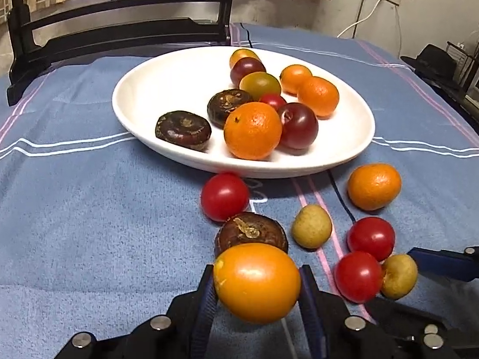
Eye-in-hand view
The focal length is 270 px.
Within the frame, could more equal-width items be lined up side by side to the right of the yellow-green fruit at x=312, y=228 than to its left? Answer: No
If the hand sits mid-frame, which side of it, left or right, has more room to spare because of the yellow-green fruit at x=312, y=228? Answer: Left
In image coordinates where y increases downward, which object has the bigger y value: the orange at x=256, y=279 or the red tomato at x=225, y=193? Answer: The orange
